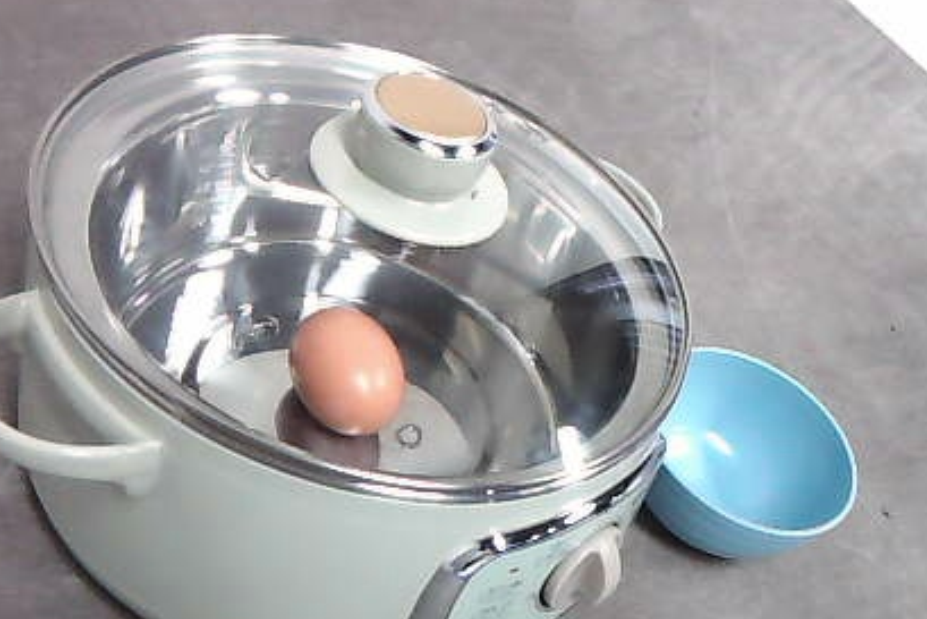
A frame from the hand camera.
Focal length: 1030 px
<question>To pick up the egg near (345,361), how wide is it across?</question>
<answer>1.9 inches</answer>
<question>Roughly how long would you say the lid is?</question>
<answer>9.1 inches</answer>
<question>Tell me how far it is between the egg near (345,361) and the lid near (234,187).</question>
<answer>3.7 inches</answer>
